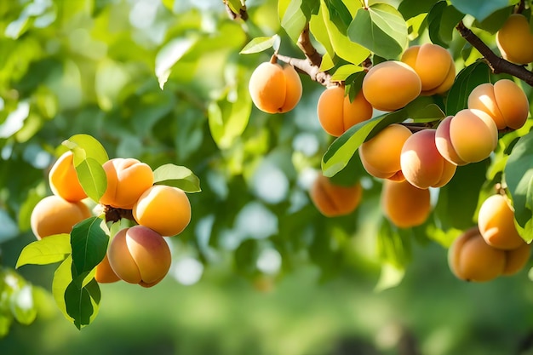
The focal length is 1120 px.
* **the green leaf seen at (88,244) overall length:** 45 mm
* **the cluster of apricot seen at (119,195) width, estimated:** 109 mm
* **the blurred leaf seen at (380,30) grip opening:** 45 mm
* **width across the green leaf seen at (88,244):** 28 mm
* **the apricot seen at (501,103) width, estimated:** 49 mm
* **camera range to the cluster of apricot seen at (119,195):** 901 mm
